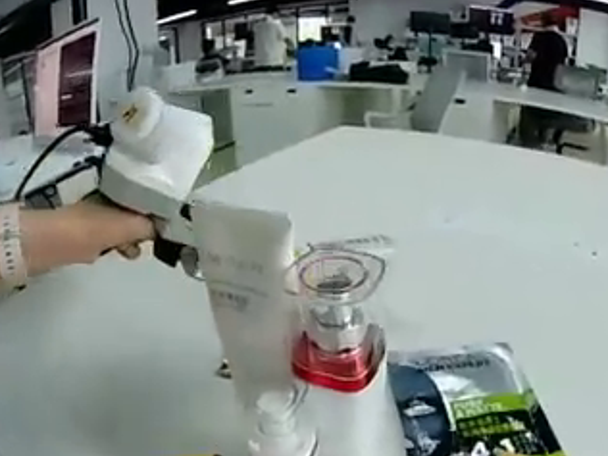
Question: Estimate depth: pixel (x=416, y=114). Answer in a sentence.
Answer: Looking through the camera, pixel (x=416, y=114) is about 7.1ft away.

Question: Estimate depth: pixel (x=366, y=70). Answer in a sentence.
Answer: Looking through the camera, pixel (x=366, y=70) is about 8.5ft away.

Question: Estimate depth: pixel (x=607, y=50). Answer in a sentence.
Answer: Looking through the camera, pixel (x=607, y=50) is about 13.9ft away.

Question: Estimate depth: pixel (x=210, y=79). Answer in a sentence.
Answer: Looking through the camera, pixel (x=210, y=79) is about 12.0ft away.

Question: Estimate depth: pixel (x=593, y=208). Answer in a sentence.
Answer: Looking through the camera, pixel (x=593, y=208) is about 2.0ft away.

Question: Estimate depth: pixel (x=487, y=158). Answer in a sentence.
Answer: Looking through the camera, pixel (x=487, y=158) is about 2.9ft away.

